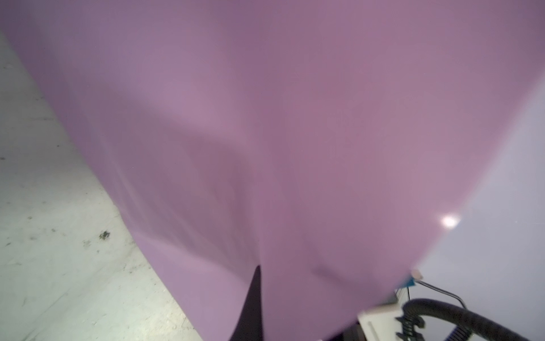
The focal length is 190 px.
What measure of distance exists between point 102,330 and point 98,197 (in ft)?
0.29

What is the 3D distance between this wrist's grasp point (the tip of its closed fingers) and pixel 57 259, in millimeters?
142

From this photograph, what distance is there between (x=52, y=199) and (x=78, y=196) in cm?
1.2

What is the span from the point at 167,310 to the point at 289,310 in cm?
14.5

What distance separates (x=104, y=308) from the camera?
14.0cm

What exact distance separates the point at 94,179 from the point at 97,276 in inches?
2.60

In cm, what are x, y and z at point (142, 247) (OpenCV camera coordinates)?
(-10.3, 6.0, 15.7)

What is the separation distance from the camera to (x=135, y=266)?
153 mm

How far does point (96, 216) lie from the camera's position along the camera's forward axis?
0.14 metres

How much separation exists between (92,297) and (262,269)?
5.37 inches

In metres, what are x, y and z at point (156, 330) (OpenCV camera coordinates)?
(-0.094, 0.127, 0.161)

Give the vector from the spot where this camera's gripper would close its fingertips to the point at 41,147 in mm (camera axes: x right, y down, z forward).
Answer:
(-146, -63, 30)

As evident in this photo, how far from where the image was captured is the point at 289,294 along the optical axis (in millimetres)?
89

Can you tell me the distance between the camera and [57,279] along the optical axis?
0.13 m

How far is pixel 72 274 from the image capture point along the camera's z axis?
13.0 centimetres

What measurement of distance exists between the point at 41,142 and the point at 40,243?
6.0 cm

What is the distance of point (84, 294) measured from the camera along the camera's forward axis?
0.13 metres

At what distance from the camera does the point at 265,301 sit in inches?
2.85

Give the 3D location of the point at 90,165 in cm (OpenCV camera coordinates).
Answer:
(-12.9, -0.2, 13.9)

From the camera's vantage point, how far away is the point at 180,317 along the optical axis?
17.3cm
